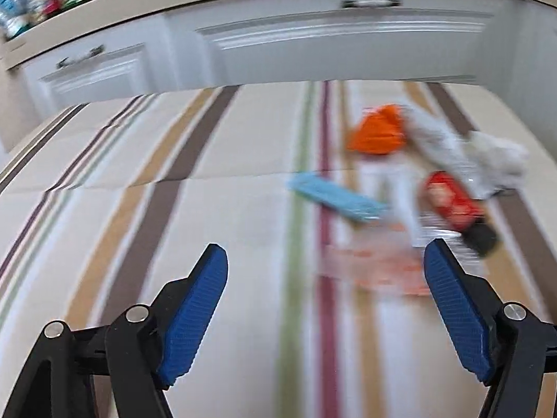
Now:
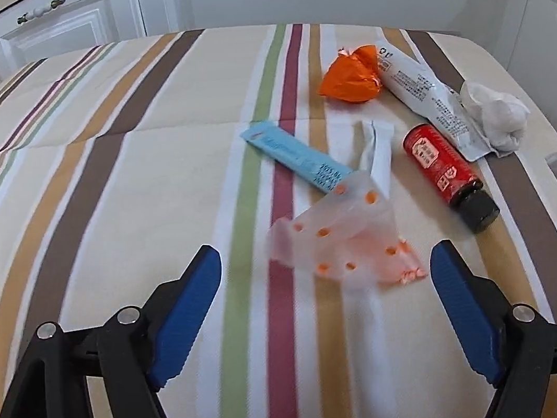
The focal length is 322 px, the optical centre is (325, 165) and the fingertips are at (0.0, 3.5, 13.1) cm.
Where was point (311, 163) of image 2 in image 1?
[350, 202]
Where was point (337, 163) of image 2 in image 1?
[371, 201]
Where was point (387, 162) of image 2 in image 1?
[409, 203]
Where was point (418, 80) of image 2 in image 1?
[434, 133]
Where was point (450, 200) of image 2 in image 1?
[461, 231]
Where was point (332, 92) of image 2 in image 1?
[362, 146]
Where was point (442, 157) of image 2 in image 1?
[455, 197]
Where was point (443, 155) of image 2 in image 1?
[456, 195]
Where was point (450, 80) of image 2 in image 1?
[462, 129]
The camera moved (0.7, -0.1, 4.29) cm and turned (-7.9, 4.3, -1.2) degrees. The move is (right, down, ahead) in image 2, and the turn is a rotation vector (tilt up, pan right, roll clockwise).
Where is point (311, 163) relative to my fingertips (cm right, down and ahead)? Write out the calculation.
Same point in image 1: (350, 202)
Lens distortion: too large to triangulate
Depth ≈ 18.0 cm
Right of the camera = (x - centre x) × depth / focal length = (311 - 325) × 18.0 / 322 = -0.8 cm
Down from the camera = (y - centre y) × depth / focal length = (163 - 165) × 18.0 / 322 = -0.1 cm
From the fingertips = (right, down, depth) - fingertips = (-0.8, -0.1, 18.0) - (0.0, 3.5, 13.1) = (-0.8, -3.6, 4.9) cm
Would closing now pinch that exact spot? no
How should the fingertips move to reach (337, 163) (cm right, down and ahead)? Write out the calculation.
Same point in image 1: (371, 201)
Lens distortion: small
Corrected for the turn = (371, 201) rotated by (7.9, -4.3, 1.2) degrees = (346, 157)
Disparity in x = 346 - 337 = 9 px, too small to triangulate
Depth ≈ 17.7 cm
Right of the camera = (x - centre x) × depth / focal length = (337 - 325) × 17.7 / 322 = 0.7 cm
Down from the camera = (y - centre y) × depth / focal length = (163 - 165) × 17.7 / 322 = -0.1 cm
From the fingertips = (right, down, depth) - fingertips = (0.7, -0.1, 17.7) - (0.0, 3.5, 13.1) = (0.7, -3.6, 4.6) cm
Would closing now pinch that exact spot? no
